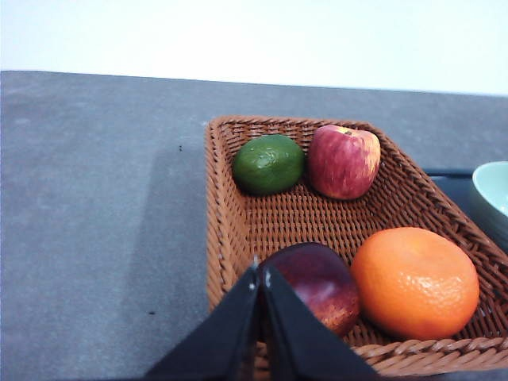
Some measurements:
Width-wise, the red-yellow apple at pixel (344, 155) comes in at 6.7 centimeters.
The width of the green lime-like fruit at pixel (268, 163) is 7.4 centimeters.
